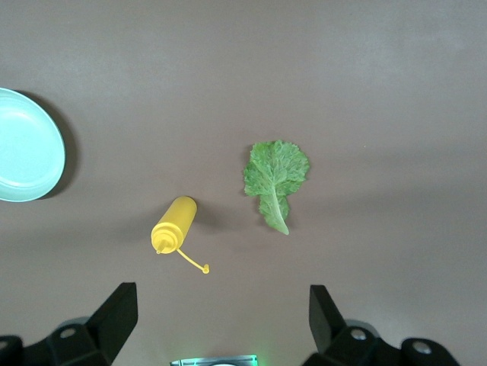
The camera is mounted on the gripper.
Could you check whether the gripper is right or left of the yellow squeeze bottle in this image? right
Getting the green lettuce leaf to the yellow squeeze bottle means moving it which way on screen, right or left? left
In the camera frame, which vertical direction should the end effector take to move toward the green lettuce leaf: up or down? up
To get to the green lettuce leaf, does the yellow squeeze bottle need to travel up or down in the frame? up
